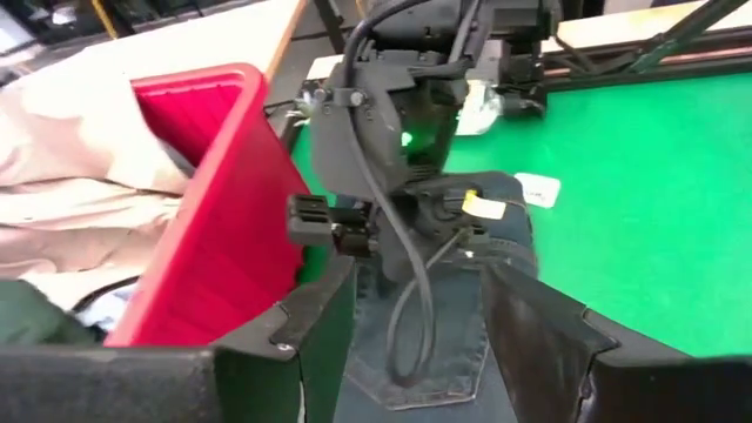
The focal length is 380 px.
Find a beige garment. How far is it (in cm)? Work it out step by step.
Position in the image: (92, 181)
Endpoints: (23, 79), (118, 280)
Size in the image = sqrt((118 - 23)**2 + (280 - 79)**2) = 222 px
Physical size ~ 25.0 cm
Depth = focal length * physical size / size in the image = 380 * 25.0 / 222 = 42.8 cm
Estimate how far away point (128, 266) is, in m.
0.433
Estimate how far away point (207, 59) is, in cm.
85.9
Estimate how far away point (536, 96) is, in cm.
51.4
